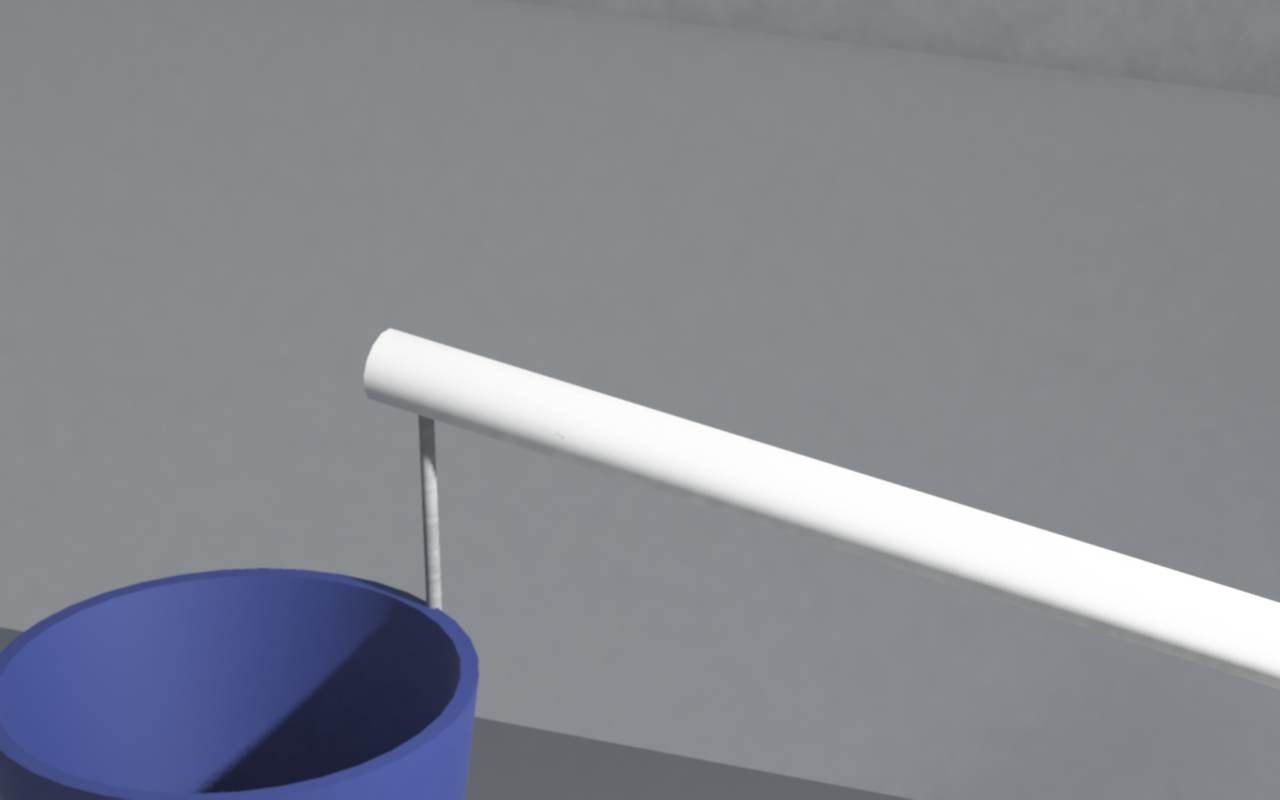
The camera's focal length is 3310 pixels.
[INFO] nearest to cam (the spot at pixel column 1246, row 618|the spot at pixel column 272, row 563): spot at pixel column 1246, row 618
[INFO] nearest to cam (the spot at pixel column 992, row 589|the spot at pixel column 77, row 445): spot at pixel column 992, row 589
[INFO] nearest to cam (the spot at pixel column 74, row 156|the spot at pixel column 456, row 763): spot at pixel column 456, row 763
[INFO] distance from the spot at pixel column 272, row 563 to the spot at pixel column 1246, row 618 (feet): 7.9
